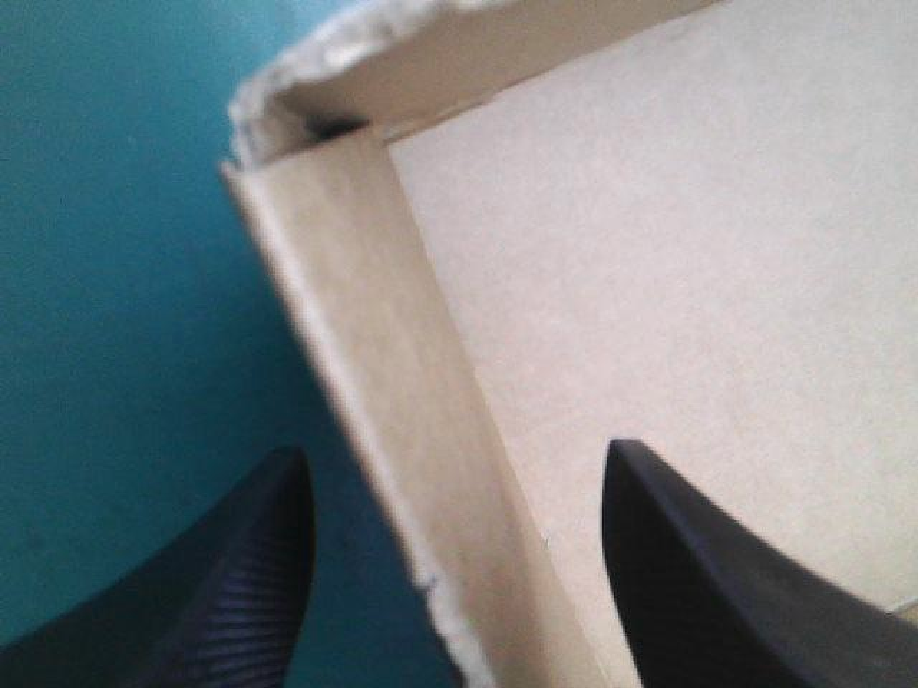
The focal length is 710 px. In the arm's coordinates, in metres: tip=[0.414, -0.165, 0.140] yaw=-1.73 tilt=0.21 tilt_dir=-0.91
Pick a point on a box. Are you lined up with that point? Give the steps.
Box: at (552, 228)
Where the gripper would land: (425, 389)
Gap right in the image ≈ 0.031 m
Gap up in the image ≈ 0.039 m
Image right, in the arm's axes = (cos(yaw), sin(yaw)) = (cos(-1.73), sin(-1.73)) = (-0.159, -0.987)
Image up, in the arm's axes = (-sin(yaw), cos(yaw)) = (0.987, -0.159)
Move = gap right × image right + gap up × image up = 0.031 × (-0.159, -0.987) + 0.039 × (0.987, -0.159) = (0.034, -0.037) m
Goal = tip + move = (0.414, -0.165) + (0.034, -0.037) = (0.448, -0.202) m
Distance to move = √(0.034² + (-0.037)²) = 0.050 m
Lined up (within 0.02 m)? 0.050 ≥ 0.02, so no
